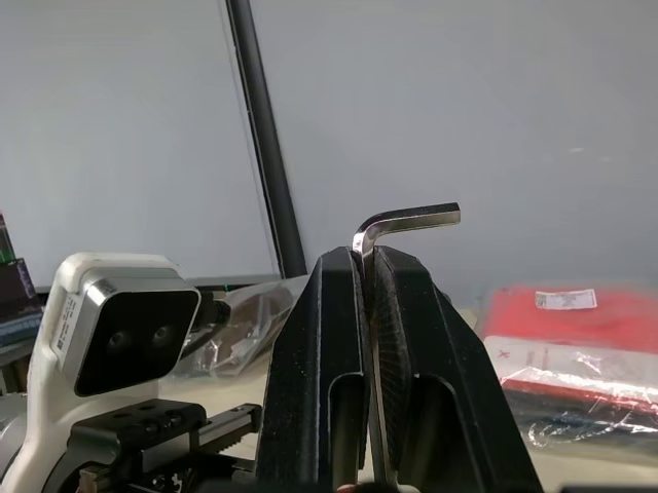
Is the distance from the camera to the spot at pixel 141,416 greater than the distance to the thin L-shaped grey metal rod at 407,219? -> Yes
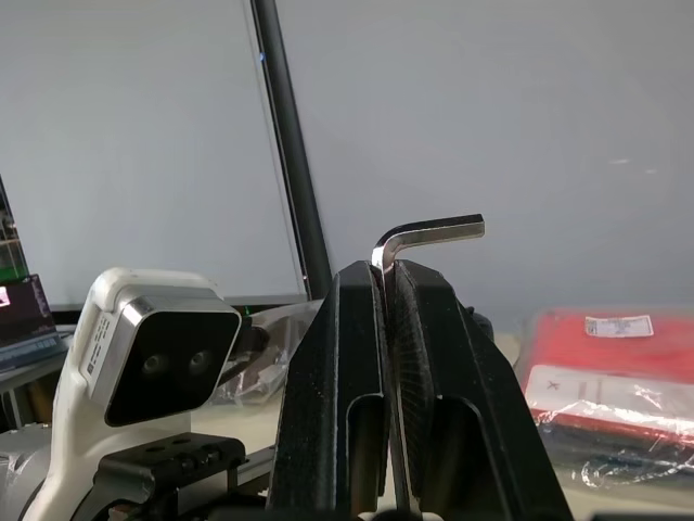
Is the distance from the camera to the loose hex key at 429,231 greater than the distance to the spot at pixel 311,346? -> Yes
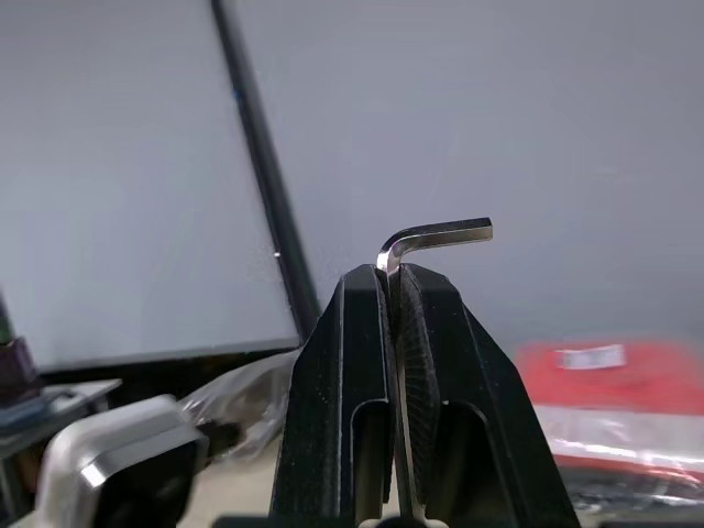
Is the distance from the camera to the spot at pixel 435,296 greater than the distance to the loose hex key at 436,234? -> No
